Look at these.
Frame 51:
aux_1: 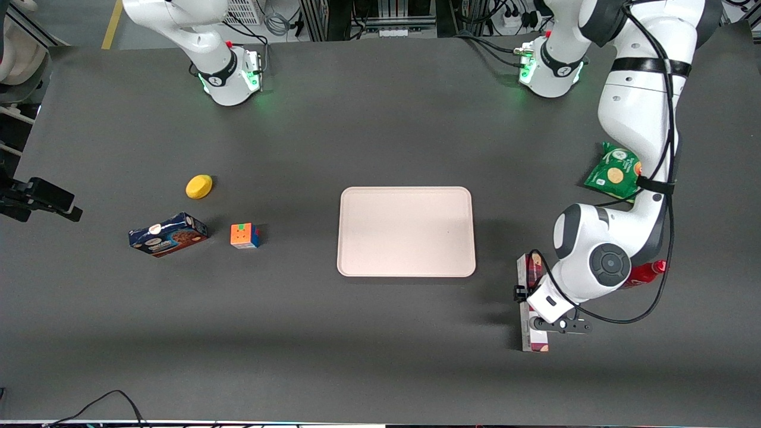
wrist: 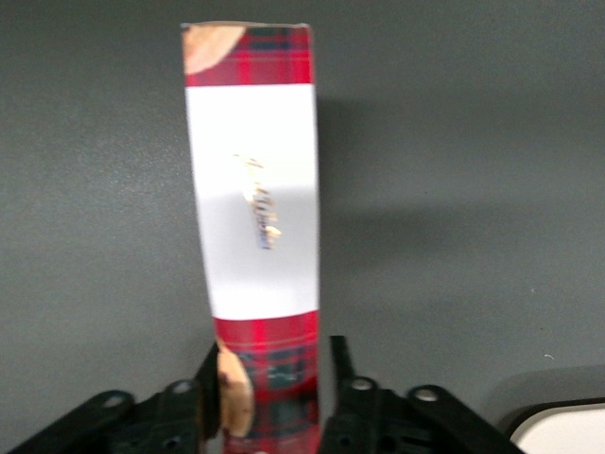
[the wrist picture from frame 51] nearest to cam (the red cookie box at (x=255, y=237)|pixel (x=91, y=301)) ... The red cookie box at (x=255, y=237).
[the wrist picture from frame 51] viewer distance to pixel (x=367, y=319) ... 208 mm.
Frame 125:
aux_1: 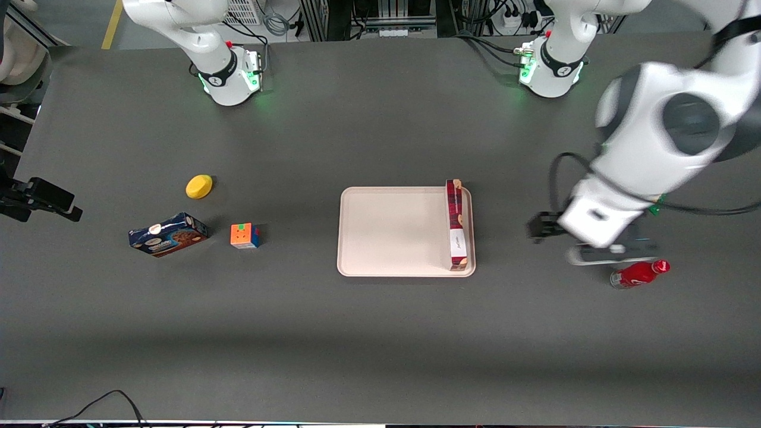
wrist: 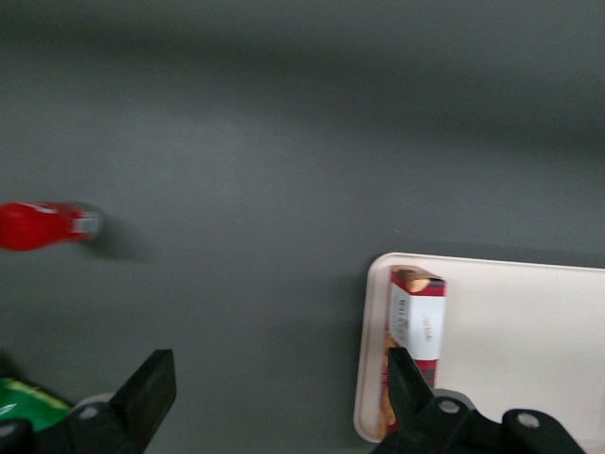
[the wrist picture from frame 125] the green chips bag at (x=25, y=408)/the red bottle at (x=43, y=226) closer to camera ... The red bottle.
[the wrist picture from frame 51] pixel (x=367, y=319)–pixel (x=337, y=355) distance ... 76 mm.
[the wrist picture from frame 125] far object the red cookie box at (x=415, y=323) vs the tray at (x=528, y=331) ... The tray.
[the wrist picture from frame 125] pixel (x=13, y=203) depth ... 375 mm.
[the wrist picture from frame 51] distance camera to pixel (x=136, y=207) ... 194 mm.
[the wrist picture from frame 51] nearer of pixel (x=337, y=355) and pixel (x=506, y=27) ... Pixel (x=337, y=355).
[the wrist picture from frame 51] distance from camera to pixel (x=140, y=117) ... 190 mm.
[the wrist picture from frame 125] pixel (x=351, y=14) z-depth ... 461 mm.
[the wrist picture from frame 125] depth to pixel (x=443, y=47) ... 467 mm.
